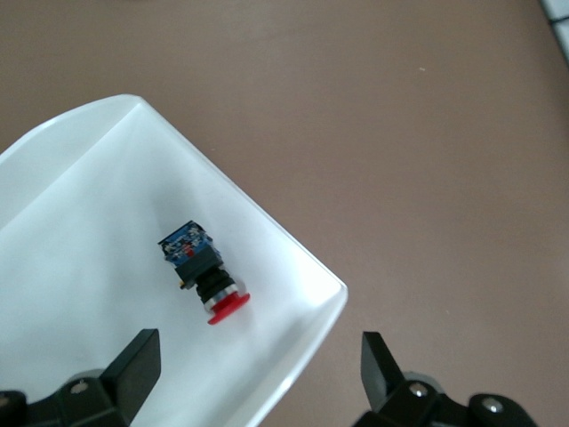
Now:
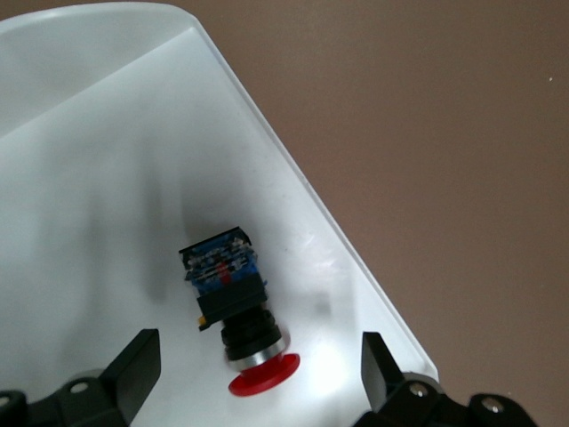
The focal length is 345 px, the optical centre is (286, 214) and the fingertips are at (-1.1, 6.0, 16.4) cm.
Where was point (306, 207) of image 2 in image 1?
[237, 201]
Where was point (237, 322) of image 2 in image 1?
[203, 278]
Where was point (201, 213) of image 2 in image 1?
[170, 218]
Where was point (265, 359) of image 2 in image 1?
[225, 296]
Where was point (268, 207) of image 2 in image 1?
[213, 206]
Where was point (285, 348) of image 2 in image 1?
[241, 290]
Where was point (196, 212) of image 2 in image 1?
[166, 219]
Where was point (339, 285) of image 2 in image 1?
[270, 245]
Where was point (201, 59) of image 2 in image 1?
[149, 122]
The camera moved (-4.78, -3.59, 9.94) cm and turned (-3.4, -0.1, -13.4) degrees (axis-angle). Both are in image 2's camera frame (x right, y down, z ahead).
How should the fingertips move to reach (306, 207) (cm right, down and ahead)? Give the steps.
Same point in image 1: (237, 201)
Lens distortion: small
Without the rotation = (237, 201) rotated by (3.4, 0.1, 13.4) degrees = (244, 170)
Shift in x = 244 − 306 = -62 px
Pixels from centre = 244 − 286 = -42 px
Depth = (focal length × move right − pixels from centre × move ahead) ÷ shift = (345 × (-4.78) − (-42) × 9.94) ÷ (-62) = (-1649.1 − (-417.48)) ÷ (-62) = -1231.62 ÷ (-62) = 19.9 cm
Right of the camera = (x − centre x) × depth ÷ focal length = (306 − 286) × 19.9 ÷ 345 = 1.2 cm
Down from the camera = (y − centre y) × depth ÷ focal length = (207 − 214) × 19.9 ÷ 345 = -0.4 cm
From the fingertips = (right, down, depth) − fingertips = (1.2, -0.4, 19.9) − (-1.1, 6.0, 16.4) = (2.3, -6.4, 3.5) cm
Would closing now pinch that exact spot? no
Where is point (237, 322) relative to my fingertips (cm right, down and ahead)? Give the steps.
Same point in image 1: (203, 278)
Lens distortion: small
Without the rotation = (203, 278) rotated by (3.4, 0.1, 13.4) degrees = (194, 237)
Shift in y = 237 − 322 = -85 px
Pixels from centre = 237 − 214 = 23 px
Depth = (focal length × move down − pixels from centre × move ahead) ÷ shift = (345 × (-3.59) − 23 × 9.94) ÷ (-85) = (-1238.55 − 228.62) ÷ (-85) = -1467.17 ÷ (-85) = 17.3 cm
Right of the camera = (x − centre x) × depth ÷ focal length = (237 − 286) × 17.3 ÷ 345 = -2.5 cm
Down from the camera = (y − centre y) × depth ÷ focal length = (322 − 214) × 17.3 ÷ 345 = 5.4 cm
From the fingertips = (right, down, depth) − fingertips = (-2.5, 5.4, 17.3) − (-1.1, 6.0, 16.4) = (-1.4, -0.6, 0.9) cm
Would closing now pinch that exact spot? maybe
